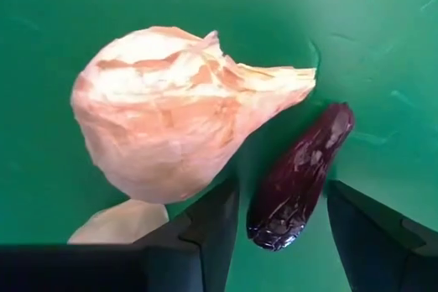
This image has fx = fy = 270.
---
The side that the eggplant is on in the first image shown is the right.
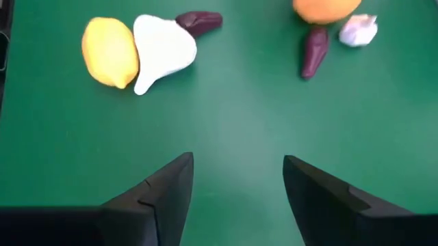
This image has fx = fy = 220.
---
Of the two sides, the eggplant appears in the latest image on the right.
